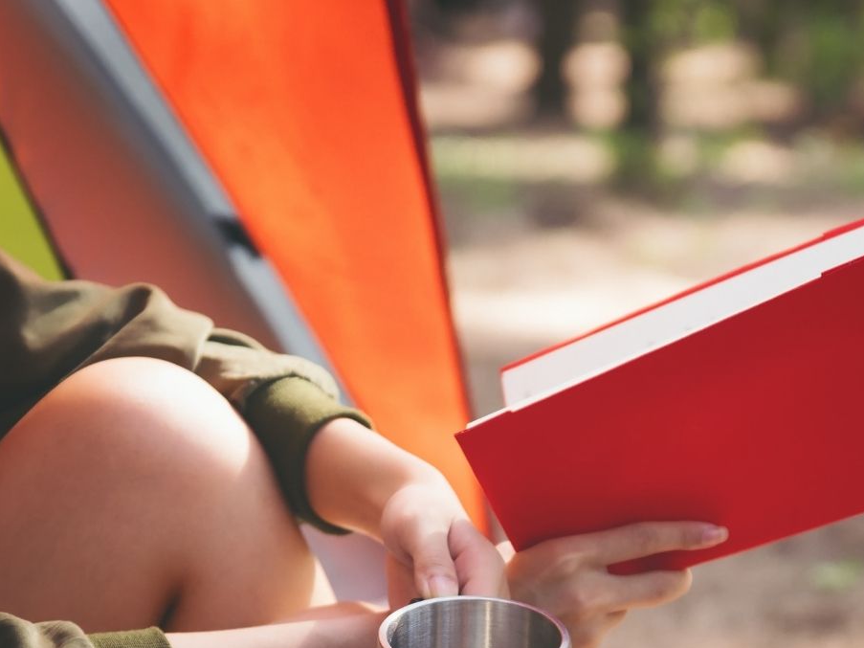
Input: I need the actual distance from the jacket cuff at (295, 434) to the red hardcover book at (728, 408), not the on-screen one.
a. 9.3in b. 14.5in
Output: a. 9.3in
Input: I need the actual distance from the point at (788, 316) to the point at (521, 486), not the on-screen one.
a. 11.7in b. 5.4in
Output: b. 5.4in
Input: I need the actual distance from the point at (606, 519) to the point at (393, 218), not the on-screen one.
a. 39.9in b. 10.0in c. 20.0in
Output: c. 20.0in
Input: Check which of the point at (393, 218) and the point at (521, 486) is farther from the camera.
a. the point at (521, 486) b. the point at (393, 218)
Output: b. the point at (393, 218)
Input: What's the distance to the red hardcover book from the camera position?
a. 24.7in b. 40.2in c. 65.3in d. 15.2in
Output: b. 40.2in
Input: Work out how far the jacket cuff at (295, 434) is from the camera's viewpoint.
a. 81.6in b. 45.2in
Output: b. 45.2in
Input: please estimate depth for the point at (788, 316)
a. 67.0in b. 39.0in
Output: b. 39.0in
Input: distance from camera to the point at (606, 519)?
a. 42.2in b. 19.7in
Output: a. 42.2in
